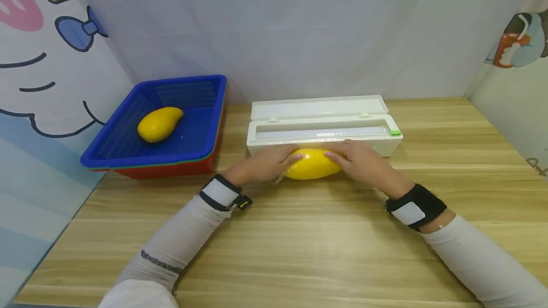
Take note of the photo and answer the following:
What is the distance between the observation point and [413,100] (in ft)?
2.220

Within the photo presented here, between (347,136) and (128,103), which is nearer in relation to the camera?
(347,136)

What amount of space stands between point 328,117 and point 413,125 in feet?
0.852

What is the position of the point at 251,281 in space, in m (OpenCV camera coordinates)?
(-0.043, 0.233, 0.363)

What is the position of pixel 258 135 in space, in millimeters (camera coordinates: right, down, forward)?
(-46, -53, 528)

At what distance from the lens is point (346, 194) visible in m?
0.468

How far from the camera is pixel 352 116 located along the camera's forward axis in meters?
0.531

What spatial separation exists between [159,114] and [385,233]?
2.059 ft

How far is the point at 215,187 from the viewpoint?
370 millimetres

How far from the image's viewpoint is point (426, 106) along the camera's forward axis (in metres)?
0.646

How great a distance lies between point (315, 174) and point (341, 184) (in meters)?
0.078

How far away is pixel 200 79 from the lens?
0.645 meters

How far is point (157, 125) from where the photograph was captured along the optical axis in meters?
0.573

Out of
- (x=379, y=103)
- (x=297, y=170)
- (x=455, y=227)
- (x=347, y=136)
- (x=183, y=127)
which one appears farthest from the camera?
(x=183, y=127)

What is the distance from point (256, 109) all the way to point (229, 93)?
0.186 m

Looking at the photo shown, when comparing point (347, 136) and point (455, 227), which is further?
point (347, 136)

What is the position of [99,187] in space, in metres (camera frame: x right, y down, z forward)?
(-0.427, 0.086, 0.523)

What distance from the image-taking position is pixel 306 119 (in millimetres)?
537

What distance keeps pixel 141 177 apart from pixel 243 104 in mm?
373

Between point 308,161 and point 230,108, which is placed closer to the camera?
point 308,161

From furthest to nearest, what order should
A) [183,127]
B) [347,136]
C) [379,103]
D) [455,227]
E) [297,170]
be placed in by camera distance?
[183,127]
[379,103]
[347,136]
[297,170]
[455,227]

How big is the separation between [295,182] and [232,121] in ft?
1.003

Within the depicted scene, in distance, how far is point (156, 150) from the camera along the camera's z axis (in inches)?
22.61
